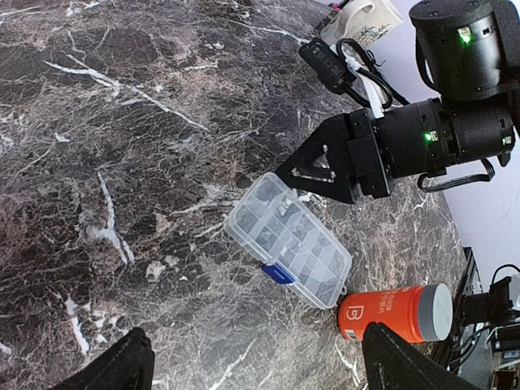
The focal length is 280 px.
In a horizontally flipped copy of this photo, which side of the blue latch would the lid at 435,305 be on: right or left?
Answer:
left
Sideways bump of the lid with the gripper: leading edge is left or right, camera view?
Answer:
right
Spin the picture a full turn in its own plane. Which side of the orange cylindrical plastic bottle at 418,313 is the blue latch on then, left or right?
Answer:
left
